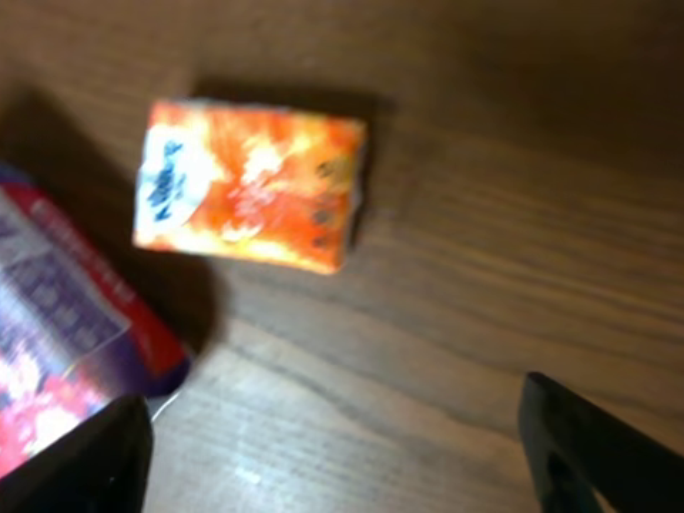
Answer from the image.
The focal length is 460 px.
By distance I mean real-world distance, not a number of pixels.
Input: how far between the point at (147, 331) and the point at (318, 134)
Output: 9.8cm
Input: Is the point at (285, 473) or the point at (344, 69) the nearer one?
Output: the point at (344, 69)
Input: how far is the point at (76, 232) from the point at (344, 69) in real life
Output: 12.5cm
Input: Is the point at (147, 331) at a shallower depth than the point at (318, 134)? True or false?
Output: false
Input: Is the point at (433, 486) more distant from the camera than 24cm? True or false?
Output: false
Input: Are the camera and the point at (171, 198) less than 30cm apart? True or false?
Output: true
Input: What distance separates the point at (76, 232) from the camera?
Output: 18.3cm
